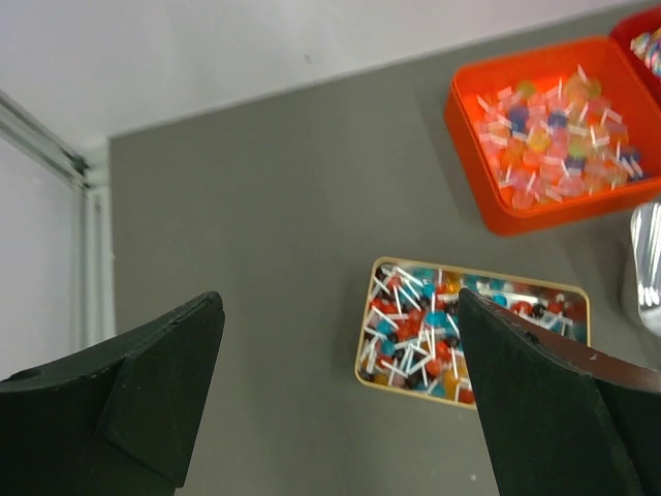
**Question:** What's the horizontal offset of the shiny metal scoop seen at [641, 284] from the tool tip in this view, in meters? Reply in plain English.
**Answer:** Compared with the fingertips, the shiny metal scoop seen at [641, 284] sits off to the side by 0.273 m right.

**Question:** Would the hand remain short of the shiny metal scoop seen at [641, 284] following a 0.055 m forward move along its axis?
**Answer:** Yes

